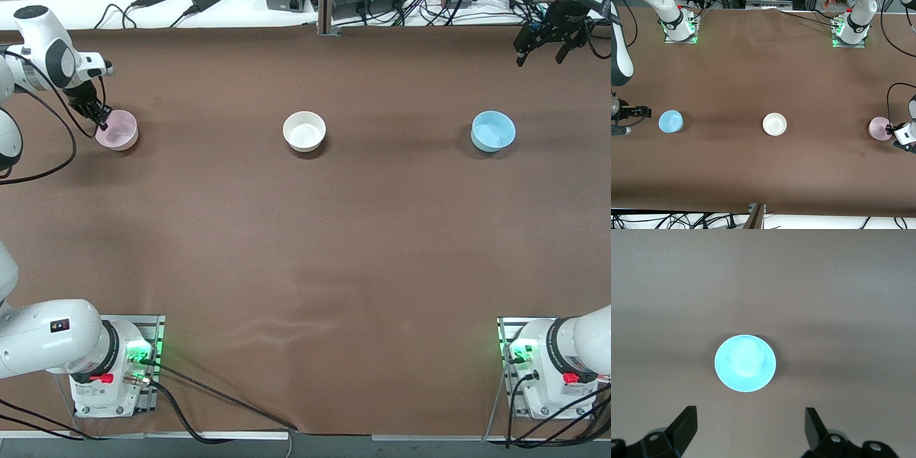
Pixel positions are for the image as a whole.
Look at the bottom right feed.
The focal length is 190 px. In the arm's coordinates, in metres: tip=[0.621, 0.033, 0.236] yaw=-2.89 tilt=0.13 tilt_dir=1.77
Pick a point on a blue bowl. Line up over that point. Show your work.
Blue bowl: at (745, 363)
Spot straight below the gripper: (759, 345)
Error right in the image: about -0.031 m
Error up in the image: about -0.040 m
Image right, in the arm's axes = (cos(yaw), sin(yaw)) = (cos(-2.89), sin(-2.89)) = (-0.969, -0.249)
Image up, in the arm's axes = (-sin(yaw), cos(yaw)) = (0.249, -0.969)
Move = error right * image right + error up * image up = -0.031 * (-0.969, -0.249) + (-0.040) * (0.249, -0.969) = (0.020, 0.046) m
New position = tip + move = (0.621, 0.033) + (0.020, 0.046) = (0.641, 0.079) m
Distance to move = sqrt(0.020^2 + 0.046^2) = 0.050 m
Lined up before moving (within 0.02 m)? 0.050 >= 0.02, so no
